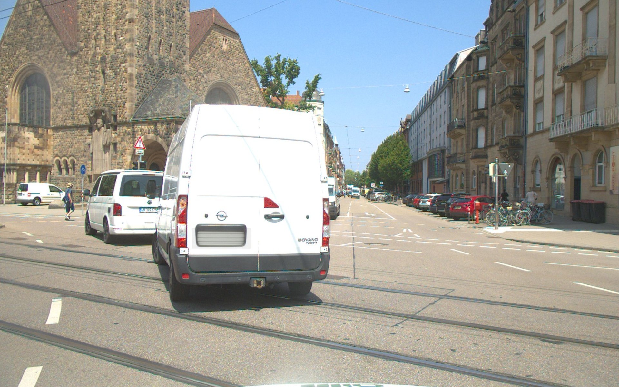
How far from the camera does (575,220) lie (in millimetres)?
27703

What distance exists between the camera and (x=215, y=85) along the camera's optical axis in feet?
186

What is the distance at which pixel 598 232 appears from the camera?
21.7 m

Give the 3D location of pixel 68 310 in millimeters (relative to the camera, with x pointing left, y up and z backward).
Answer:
(3042, -1410, -6438)

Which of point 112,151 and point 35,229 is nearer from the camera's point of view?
point 35,229

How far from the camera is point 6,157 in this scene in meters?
43.5

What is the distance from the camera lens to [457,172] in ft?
201

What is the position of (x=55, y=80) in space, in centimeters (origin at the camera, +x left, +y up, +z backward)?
(2428, 981, -4877)

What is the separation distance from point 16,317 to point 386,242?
1236 centimetres

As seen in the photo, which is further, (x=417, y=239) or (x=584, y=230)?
(x=584, y=230)

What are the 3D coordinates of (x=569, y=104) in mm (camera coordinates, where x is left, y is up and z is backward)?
(-15105, 4811, -30795)

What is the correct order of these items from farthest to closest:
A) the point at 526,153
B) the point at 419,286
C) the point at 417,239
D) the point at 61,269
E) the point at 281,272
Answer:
1. the point at 526,153
2. the point at 417,239
3. the point at 61,269
4. the point at 419,286
5. the point at 281,272

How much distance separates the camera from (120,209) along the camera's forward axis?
13320mm

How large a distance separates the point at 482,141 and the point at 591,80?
21.9 m

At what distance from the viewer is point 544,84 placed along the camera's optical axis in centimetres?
3514

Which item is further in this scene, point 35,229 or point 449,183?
point 449,183

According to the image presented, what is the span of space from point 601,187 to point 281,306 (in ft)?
82.5

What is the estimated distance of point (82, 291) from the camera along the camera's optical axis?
7662 millimetres

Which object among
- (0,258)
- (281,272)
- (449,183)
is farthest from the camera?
(449,183)

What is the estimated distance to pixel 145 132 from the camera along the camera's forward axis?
4331 cm

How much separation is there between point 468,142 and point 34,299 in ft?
179

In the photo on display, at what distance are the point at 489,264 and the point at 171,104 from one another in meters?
36.5

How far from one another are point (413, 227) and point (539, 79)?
1801cm
